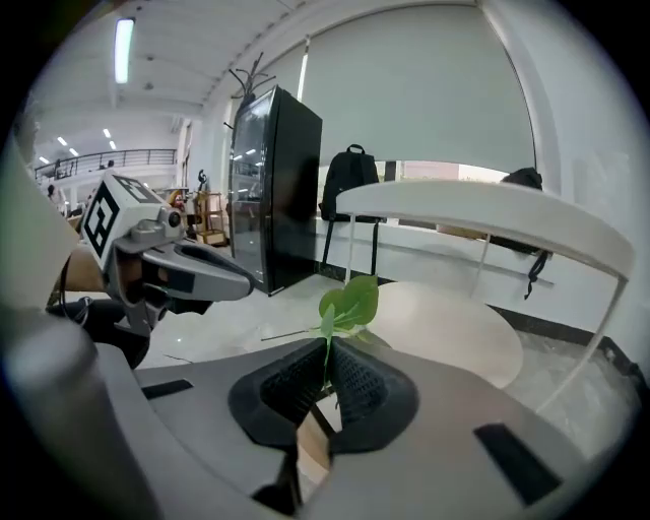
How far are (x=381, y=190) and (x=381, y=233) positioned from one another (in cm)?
68.6

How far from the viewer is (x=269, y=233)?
0.702 metres

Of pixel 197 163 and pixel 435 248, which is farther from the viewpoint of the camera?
pixel 197 163

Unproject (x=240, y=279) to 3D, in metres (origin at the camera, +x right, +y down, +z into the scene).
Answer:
(-0.082, 0.017, 0.131)

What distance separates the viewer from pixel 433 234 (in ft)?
2.059

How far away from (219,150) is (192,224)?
1.347 m

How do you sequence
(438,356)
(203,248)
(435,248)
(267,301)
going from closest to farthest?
(203,248)
(438,356)
(435,248)
(267,301)

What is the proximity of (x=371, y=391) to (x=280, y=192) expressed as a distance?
79.3cm

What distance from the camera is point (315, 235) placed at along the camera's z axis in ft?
3.371

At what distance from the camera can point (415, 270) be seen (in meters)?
0.730

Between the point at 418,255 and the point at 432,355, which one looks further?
the point at 418,255

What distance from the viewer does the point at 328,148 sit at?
3.388ft

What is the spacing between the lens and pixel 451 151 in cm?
62.4

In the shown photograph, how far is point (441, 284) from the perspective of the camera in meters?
0.669

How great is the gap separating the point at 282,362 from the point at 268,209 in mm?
712

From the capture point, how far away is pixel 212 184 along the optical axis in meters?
2.038

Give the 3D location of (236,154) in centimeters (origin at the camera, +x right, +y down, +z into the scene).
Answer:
(-53.2, -61.4, 70.4)

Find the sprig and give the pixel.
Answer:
[349,303]
